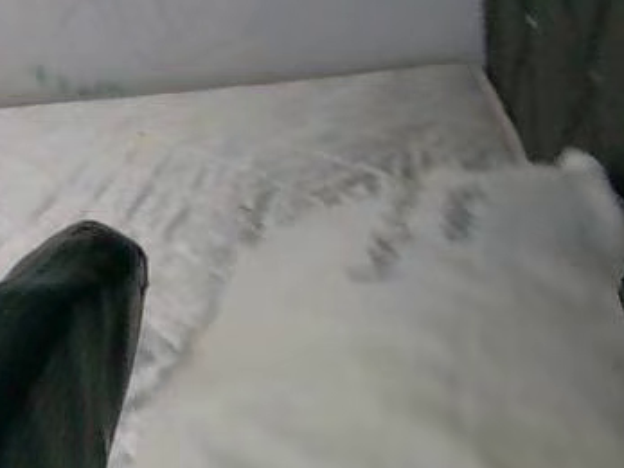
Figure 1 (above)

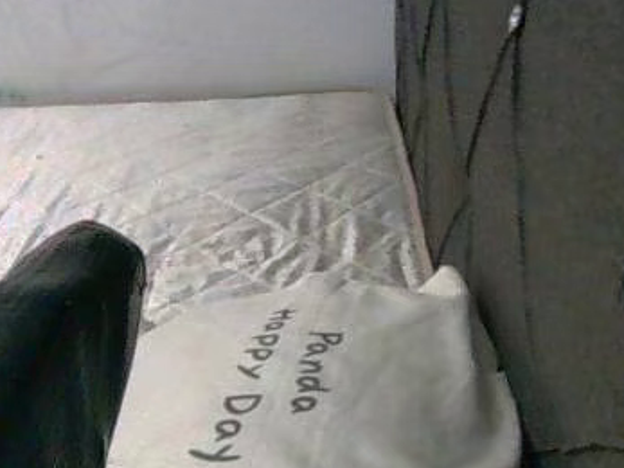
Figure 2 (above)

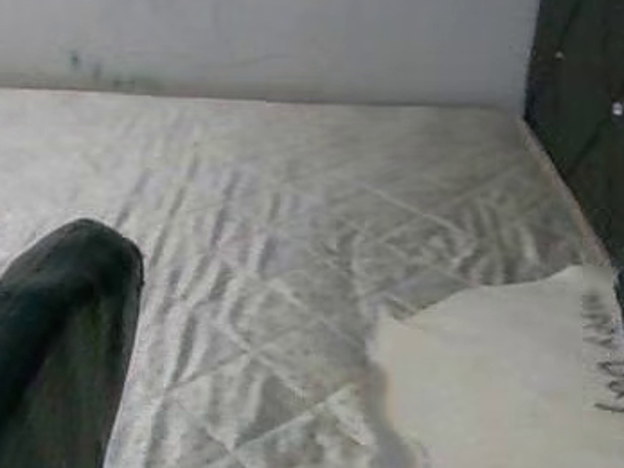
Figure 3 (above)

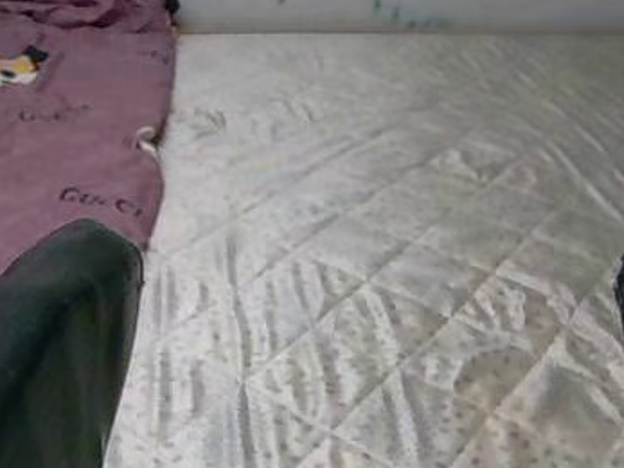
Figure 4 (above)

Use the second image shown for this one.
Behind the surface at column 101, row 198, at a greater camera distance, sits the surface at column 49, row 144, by 164 millimetres.
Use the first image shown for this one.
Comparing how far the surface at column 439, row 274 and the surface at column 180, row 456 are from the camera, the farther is the surface at column 439, row 274.
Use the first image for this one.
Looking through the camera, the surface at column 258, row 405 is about 317 millimetres away.
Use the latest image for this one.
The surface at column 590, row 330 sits 705 millimetres from the camera.
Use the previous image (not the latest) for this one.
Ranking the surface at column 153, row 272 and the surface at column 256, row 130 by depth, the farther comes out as the surface at column 256, row 130.
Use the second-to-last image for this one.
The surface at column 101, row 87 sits 1400 millimetres from the camera.
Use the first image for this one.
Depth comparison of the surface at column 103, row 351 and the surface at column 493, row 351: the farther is the surface at column 493, row 351.
